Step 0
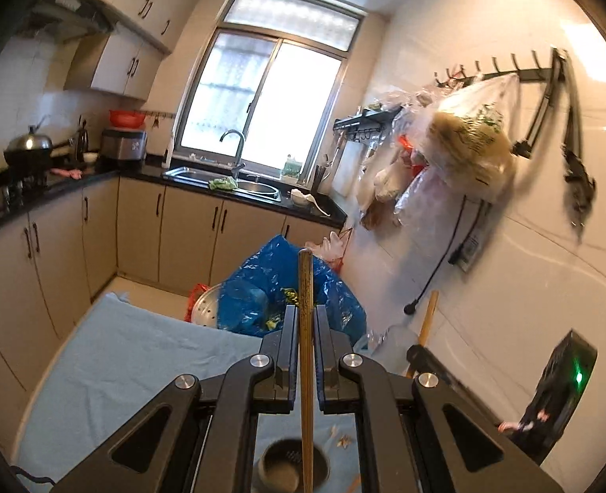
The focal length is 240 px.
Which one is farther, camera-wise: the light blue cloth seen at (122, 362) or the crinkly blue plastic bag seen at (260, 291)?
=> Ranking the light blue cloth seen at (122, 362) and the crinkly blue plastic bag seen at (260, 291) by depth, the farther comes out as the crinkly blue plastic bag.
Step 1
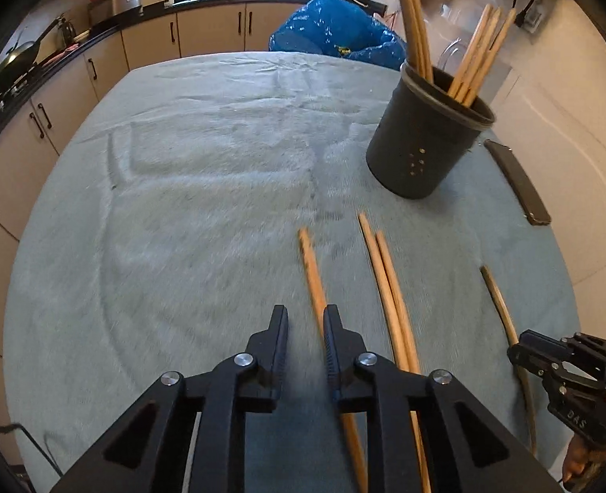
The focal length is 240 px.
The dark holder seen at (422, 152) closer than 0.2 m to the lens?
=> Yes
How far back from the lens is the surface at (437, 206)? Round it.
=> The surface at (437, 206) sits 0.2 m from the camera.
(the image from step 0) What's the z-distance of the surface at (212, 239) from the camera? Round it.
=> The depth at the surface at (212, 239) is 1.4 m.
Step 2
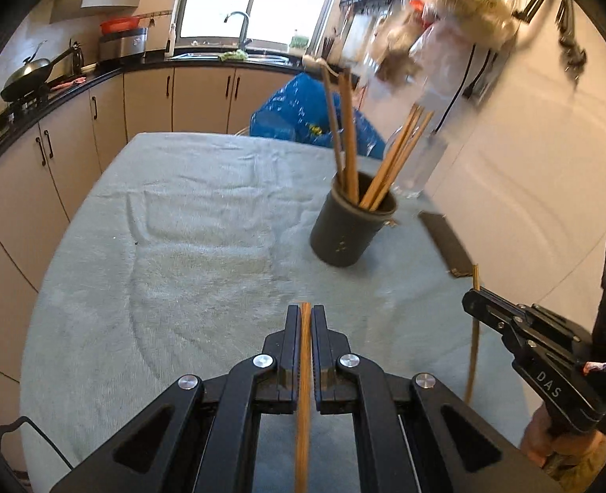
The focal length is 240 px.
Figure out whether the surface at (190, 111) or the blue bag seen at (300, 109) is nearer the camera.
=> Looking at the blue bag seen at (300, 109) and the surface at (190, 111), the camera sits closer to the blue bag seen at (300, 109).
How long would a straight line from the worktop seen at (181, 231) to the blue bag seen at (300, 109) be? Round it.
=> A straight line from the worktop seen at (181, 231) to the blue bag seen at (300, 109) would be 0.6 m long.
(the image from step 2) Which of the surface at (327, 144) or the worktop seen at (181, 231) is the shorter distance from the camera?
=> Depth-wise, of the surface at (327, 144) and the worktop seen at (181, 231), the nearer is the worktop seen at (181, 231).
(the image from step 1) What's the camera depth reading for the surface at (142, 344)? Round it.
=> Measured from the camera, the surface at (142, 344) is 0.1 m away.
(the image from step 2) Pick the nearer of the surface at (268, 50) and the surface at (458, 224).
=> Of the surface at (268, 50) and the surface at (458, 224), the one in front from the camera's view is the surface at (458, 224).
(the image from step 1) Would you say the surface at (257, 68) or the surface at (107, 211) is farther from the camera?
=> Looking at the surface at (257, 68) and the surface at (107, 211), the one further back is the surface at (257, 68).
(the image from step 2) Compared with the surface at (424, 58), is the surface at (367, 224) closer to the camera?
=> Yes
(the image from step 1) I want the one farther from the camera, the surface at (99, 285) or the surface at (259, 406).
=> Between the surface at (99, 285) and the surface at (259, 406), the object deeper in the scene is the surface at (99, 285).
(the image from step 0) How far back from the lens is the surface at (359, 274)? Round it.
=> The depth of the surface at (359, 274) is 1.1 m.
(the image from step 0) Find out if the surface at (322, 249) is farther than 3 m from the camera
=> No
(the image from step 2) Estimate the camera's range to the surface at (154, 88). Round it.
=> Looking through the camera, the surface at (154, 88) is about 1.0 m away.
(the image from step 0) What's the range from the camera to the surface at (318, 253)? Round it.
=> The range from the camera to the surface at (318, 253) is 1.3 m.
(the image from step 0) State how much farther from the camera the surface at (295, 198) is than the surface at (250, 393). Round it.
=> The surface at (295, 198) is farther from the camera than the surface at (250, 393) by 1.4 m.
